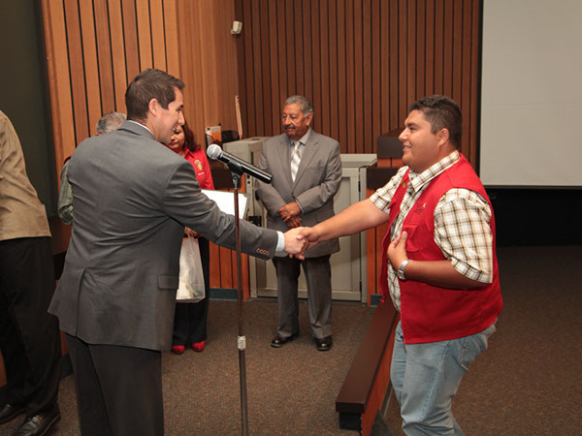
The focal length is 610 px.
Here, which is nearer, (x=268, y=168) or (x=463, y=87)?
(x=268, y=168)

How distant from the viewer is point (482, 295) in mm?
2104

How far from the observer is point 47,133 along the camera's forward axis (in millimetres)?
4352

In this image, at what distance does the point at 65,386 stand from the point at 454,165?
2.67 meters

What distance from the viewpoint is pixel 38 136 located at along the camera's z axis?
170 inches

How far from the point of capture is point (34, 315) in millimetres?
3043

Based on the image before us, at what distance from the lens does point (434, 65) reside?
6898 millimetres

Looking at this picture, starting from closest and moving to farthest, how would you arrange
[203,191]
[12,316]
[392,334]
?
1. [203,191]
2. [12,316]
3. [392,334]

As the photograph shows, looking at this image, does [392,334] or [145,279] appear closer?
[145,279]

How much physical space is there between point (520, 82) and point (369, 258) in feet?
9.62

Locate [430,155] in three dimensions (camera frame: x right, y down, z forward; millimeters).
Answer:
(488, -219, 2158)

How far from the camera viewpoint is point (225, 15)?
234 inches

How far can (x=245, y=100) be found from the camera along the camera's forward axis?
7511 mm

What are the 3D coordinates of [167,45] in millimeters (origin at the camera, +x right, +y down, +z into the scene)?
(-922, -1290, 4550)

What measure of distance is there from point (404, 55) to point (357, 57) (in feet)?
1.77

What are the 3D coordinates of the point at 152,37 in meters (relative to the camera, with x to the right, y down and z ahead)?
(-1.01, -1.32, 4.45)

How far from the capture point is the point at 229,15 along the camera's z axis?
609cm

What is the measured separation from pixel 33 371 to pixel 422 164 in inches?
86.0

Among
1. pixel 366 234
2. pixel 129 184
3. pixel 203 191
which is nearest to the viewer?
pixel 129 184

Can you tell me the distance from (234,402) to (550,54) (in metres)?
4.91

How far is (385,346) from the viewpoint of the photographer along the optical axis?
3460 mm

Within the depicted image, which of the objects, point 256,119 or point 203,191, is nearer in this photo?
point 203,191

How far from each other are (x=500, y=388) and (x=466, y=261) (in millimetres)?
1951
